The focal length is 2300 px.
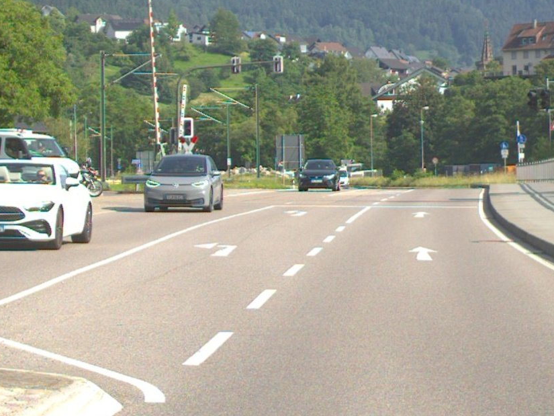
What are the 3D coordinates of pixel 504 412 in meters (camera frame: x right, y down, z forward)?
(1.35, 1.20, 13.63)

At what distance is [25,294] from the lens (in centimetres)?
2350

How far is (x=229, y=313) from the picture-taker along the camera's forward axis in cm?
2111

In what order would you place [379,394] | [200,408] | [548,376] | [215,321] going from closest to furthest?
[200,408] → [379,394] → [548,376] → [215,321]

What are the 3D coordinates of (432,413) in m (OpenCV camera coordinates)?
(0.91, 1.20, 13.52)

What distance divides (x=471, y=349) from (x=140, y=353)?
2556 mm

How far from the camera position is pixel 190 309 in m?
21.7

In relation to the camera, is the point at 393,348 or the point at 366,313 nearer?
the point at 393,348

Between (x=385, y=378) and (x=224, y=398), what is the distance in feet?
5.32

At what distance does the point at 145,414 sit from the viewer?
13156 millimetres

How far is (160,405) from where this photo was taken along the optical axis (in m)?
13.7

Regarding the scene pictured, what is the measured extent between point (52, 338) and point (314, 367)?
9.21 feet

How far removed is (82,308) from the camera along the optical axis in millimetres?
21666

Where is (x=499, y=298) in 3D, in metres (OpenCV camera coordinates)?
(2.33, 0.95, 24.09)

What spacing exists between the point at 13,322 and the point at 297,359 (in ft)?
12.5

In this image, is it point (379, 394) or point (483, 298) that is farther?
point (483, 298)

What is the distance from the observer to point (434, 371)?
16.0 m

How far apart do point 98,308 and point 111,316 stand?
1036mm

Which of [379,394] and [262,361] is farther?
[262,361]

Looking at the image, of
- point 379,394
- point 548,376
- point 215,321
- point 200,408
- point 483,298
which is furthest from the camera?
point 483,298

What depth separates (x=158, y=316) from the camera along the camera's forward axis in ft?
67.9

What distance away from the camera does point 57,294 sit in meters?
23.7

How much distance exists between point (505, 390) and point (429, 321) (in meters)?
5.66
